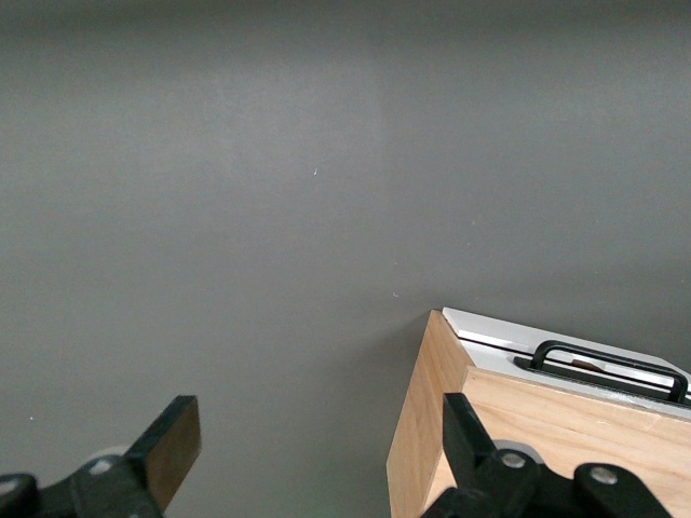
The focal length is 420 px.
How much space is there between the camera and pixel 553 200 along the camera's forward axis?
0.57m

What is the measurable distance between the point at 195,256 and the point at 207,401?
22.3 centimetres

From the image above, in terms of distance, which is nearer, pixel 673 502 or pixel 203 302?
pixel 673 502

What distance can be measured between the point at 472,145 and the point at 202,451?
60.5cm

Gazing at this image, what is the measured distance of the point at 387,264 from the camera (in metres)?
0.59

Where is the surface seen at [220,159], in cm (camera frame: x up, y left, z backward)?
(14.3, 17.5, -57.1)

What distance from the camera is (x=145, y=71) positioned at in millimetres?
554

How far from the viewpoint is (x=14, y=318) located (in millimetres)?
615

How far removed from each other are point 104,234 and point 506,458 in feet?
2.06

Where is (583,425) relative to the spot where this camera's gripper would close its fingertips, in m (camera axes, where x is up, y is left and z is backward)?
(-0.095, -0.237, -0.237)

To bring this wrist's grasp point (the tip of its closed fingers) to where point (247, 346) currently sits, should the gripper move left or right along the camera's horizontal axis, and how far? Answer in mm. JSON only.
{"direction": "left", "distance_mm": 139}

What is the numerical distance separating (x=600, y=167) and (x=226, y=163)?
510mm

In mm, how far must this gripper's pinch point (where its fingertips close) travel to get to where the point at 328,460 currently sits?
538

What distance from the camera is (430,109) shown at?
0.56 meters

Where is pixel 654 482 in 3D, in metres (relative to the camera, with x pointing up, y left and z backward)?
(-0.217, -0.302, -0.411)

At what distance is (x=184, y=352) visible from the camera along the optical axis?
24.38 inches

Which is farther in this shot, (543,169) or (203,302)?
(203,302)

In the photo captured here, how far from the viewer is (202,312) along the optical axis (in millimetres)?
608

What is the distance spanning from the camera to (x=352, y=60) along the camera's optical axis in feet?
1.79

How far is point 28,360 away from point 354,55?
2.136ft

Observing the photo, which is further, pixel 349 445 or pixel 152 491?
pixel 349 445

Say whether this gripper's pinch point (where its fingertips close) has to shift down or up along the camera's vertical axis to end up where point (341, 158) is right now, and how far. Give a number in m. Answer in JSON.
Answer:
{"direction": "up", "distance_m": 0.205}

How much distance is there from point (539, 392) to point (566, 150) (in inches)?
13.39

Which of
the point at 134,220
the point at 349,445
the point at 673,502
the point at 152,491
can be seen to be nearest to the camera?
the point at 152,491

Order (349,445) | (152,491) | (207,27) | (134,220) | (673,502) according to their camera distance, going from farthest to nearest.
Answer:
(349,445), (134,220), (207,27), (673,502), (152,491)

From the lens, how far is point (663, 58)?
21.17 inches

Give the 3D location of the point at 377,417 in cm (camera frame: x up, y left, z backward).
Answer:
(-23.2, -4.3, -63.0)
